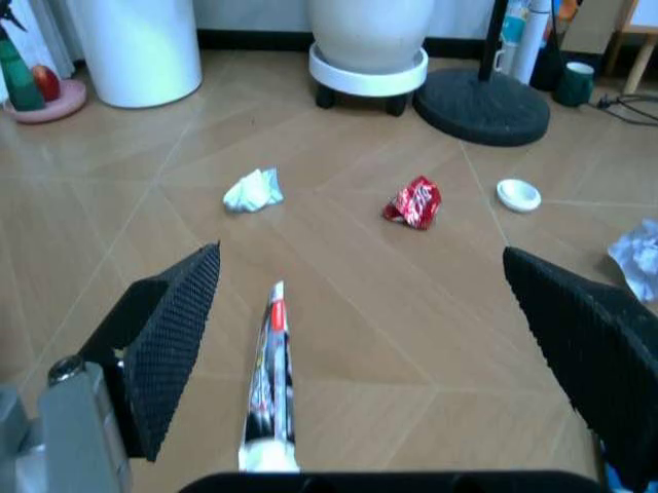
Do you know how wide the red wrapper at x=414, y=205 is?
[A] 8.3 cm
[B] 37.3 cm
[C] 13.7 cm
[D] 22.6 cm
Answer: A
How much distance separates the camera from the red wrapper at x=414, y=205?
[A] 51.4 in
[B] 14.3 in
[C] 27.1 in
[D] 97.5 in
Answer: C
